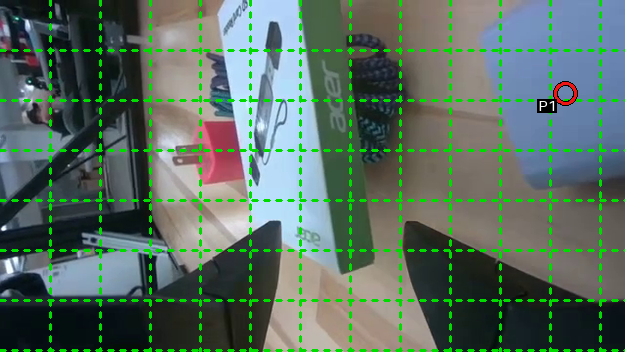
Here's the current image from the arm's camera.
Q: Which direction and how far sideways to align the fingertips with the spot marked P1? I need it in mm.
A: right 38
